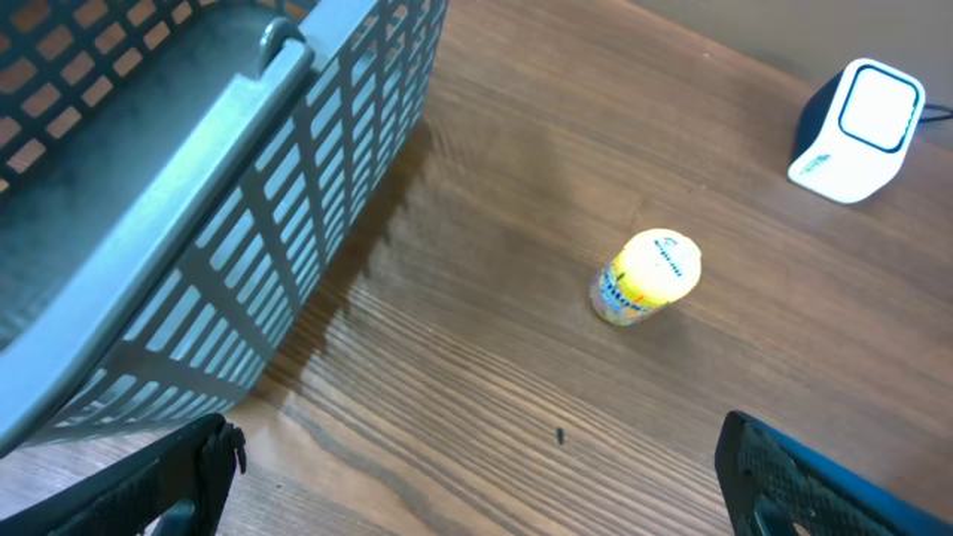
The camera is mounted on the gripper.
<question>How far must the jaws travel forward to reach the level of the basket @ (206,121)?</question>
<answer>0.063 m.</answer>
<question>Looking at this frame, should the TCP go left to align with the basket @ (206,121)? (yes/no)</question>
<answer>Yes.</answer>
